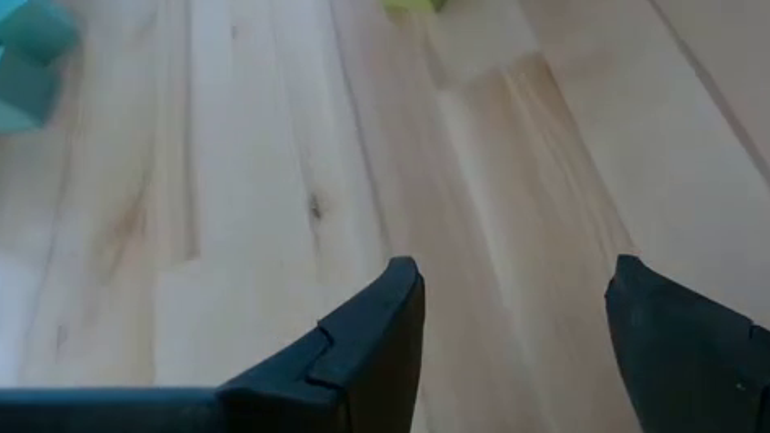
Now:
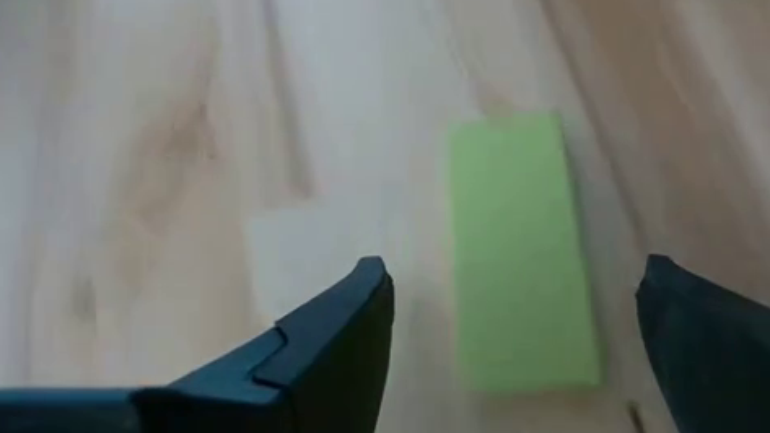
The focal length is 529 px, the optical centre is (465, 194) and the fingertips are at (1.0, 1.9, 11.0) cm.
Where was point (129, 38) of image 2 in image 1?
[103, 156]
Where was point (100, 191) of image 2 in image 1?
[77, 260]
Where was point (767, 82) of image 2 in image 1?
[492, 152]
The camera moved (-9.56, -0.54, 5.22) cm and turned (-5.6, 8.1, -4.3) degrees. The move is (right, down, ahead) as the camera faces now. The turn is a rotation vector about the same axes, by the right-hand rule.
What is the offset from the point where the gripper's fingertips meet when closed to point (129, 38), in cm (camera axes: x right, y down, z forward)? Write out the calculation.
Match in image 1: (103, 156)
Lens distortion: small
With the camera's turn undone = (103, 156) rotated by (5.6, -8.1, 4.3) degrees = (-20, 62)
Shift in x = -20 - 129 = -149 px
Pixels from centre = -20 - 465 = -485 px
Depth = (focal length * move right - pixels from centre * move ahead) / shift = (529 * (-9.56) - (-485) * 5.22) / (-149) = (-5057.24 - (-2531.7)) / (-149) = -2525.54 / (-149) = 16.9 cm
Right of the camera = (x - centre x) * depth / focal length = (129 - 465) * 16.9 / 529 = -10.7 cm
Down from the camera = (y - centre y) * depth / focal length = (38 - 194) * 16.9 / 529 = -5.0 cm
Offset = (right, down, depth) - fingertips = (-10.7, -5.0, 16.9) - (1.0, 1.9, 11.0) = (-11.7, -6.9, 5.9) cm
Is that point where the fingertips would close? no
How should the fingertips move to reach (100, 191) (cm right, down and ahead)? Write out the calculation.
Match in image 1: (77, 260)
Lens distortion: small
With the camera's turn undone = (77, 260) rotated by (5.6, -8.1, 4.3) degrees = (-52, 177)
Shift in x = -52 - 100 = -152 px
Pixels from centre = -52 - 465 = -517 px
Depth = (focal length * move right - pixels from centre * move ahead) / shift = (529 * (-9.56) - (-517) * 5.22) / (-152) = (-5057.24 - (-2698.74)) / (-152) = -2358.5 / (-152) = 15.5 cm
Right of the camera = (x - centre x) * depth / focal length = (100 - 465) * 15.5 / 529 = -10.7 cm
Down from the camera = (y - centre y) * depth / focal length = (191 - 194) * 15.5 / 529 = -0.1 cm
Offset = (right, down, depth) - fingertips = (-10.7, -0.1, 15.5) - (1.0, 1.9, 11.0) = (-11.7, -2.0, 4.5) cm
Is that point where the fingertips would close? no
